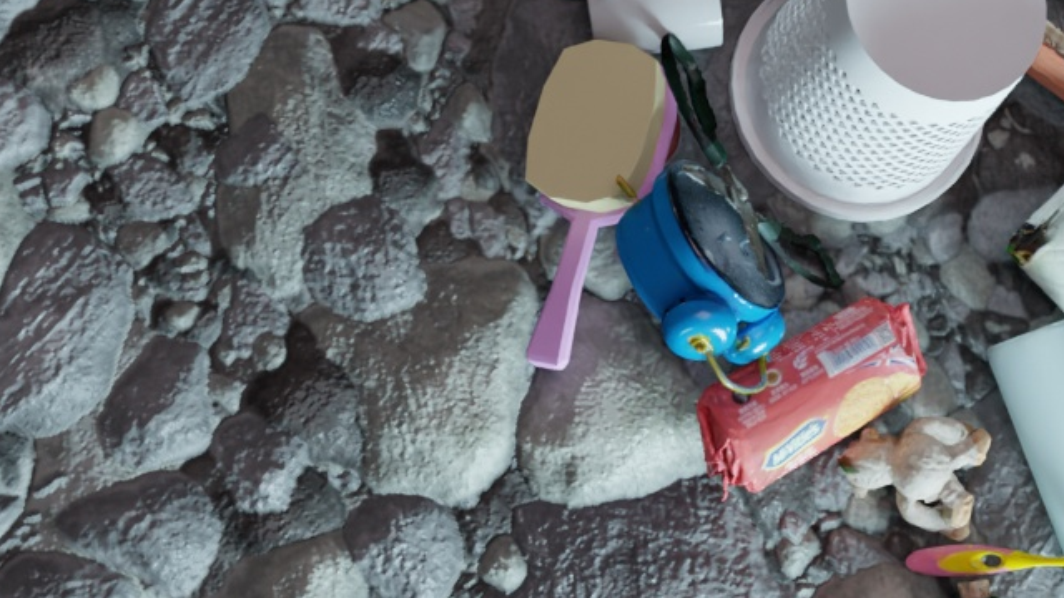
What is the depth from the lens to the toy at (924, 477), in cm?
105.1
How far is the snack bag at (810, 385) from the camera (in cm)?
104.0
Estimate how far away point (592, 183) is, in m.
1.014
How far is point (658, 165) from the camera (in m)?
1.056
